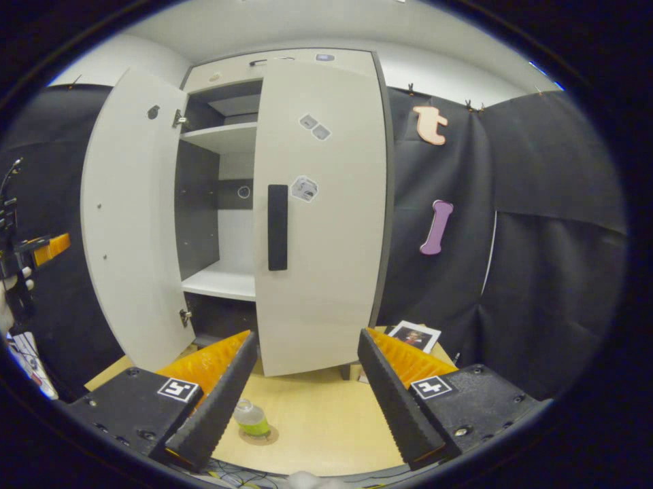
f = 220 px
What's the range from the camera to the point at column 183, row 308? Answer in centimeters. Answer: About 49.6 cm.
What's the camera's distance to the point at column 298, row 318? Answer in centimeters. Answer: About 41.6 cm.
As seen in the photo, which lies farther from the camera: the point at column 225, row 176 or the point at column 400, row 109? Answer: The point at column 400, row 109.
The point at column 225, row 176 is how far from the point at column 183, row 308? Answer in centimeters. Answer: About 53.1 cm.
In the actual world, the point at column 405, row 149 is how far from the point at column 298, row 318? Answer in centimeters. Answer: About 96.6 cm.
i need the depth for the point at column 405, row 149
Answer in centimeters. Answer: About 91.6 cm.
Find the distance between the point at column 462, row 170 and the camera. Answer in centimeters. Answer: About 90.2 cm.
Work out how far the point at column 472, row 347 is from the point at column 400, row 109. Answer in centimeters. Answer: About 158.4 cm.
